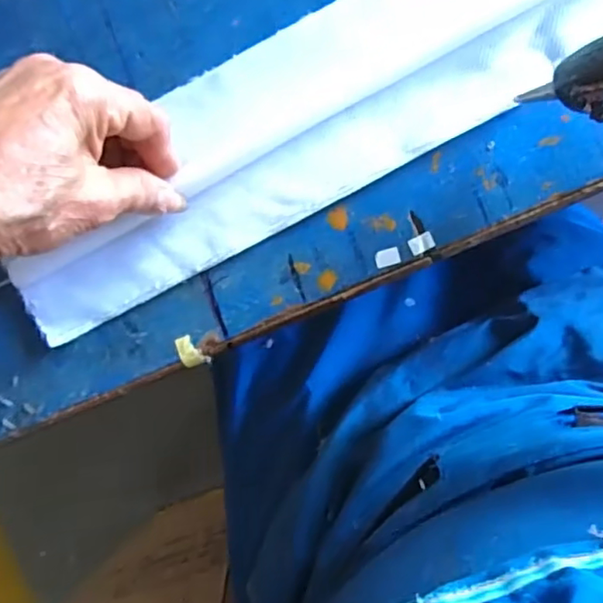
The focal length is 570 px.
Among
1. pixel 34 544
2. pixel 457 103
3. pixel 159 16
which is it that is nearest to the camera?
pixel 457 103

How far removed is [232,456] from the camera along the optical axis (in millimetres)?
461

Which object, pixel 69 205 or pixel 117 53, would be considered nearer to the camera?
pixel 69 205

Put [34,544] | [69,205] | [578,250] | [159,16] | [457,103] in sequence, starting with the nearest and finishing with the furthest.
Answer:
[69,205], [457,103], [159,16], [578,250], [34,544]

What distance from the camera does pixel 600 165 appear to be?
0.27m

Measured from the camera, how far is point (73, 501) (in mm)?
1168

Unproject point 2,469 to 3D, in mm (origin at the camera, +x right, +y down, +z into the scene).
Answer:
(-518, 294, 1103)

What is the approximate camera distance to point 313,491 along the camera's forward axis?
0.39 meters

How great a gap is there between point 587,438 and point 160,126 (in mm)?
263

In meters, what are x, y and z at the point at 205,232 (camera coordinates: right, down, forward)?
(-0.048, -0.036, 0.303)

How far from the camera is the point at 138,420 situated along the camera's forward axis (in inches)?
48.49

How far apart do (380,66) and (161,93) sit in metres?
0.11

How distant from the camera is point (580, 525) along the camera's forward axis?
0.23m

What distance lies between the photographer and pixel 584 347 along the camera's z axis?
353 millimetres

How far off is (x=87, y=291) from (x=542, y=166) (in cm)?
24.5

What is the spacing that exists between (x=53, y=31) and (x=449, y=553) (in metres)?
0.33

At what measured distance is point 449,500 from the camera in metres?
0.30

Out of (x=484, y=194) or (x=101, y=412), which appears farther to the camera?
(x=101, y=412)

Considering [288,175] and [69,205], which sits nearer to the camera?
[69,205]

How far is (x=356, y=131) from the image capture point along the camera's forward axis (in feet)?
0.94

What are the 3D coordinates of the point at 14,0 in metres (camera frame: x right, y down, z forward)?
(-0.148, -0.158, 0.318)

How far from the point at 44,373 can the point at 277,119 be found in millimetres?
182

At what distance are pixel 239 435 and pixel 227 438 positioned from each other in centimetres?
1.6
